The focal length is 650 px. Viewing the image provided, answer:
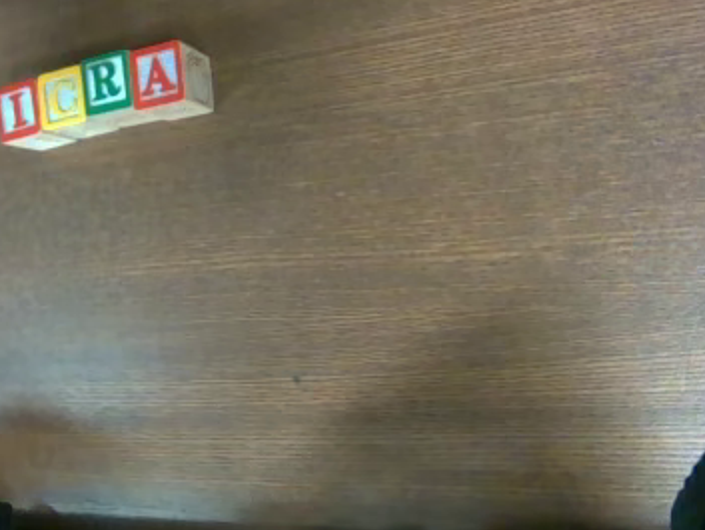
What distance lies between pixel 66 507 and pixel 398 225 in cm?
26.6

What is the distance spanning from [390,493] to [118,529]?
0.169 meters

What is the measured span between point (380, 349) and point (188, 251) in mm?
119

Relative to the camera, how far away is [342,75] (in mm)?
324

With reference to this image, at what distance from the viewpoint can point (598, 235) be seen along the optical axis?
0.963 feet

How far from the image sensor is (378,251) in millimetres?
322

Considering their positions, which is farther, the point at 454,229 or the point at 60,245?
the point at 60,245

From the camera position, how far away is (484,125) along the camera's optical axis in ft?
1.003

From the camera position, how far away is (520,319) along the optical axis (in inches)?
11.96

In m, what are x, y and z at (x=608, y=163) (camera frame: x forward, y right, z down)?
(0.291, 0.111, -0.044)

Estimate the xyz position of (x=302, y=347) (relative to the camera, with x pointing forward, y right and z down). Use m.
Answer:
(0.335, -0.026, 0.042)

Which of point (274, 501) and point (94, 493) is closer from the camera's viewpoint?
point (274, 501)

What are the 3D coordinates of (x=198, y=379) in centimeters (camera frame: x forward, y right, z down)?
(35.2, -8.5, 6.3)

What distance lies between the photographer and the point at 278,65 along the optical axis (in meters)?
0.334

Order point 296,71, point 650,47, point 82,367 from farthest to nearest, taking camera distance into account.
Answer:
point 82,367 → point 296,71 → point 650,47

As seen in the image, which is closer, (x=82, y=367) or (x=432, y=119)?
(x=432, y=119)

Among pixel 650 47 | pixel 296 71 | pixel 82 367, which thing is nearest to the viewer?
pixel 650 47

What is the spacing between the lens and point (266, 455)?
0.342 meters

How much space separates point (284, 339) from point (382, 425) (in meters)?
0.066

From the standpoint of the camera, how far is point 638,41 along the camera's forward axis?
0.287 metres

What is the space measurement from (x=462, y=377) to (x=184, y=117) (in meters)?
0.198

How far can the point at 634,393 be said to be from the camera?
0.954 feet

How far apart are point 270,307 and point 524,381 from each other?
131 millimetres
